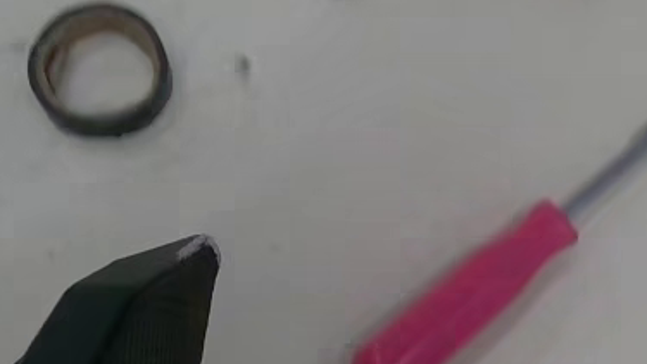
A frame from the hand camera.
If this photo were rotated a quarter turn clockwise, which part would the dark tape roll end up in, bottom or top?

top

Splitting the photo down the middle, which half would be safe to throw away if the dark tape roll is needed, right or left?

right

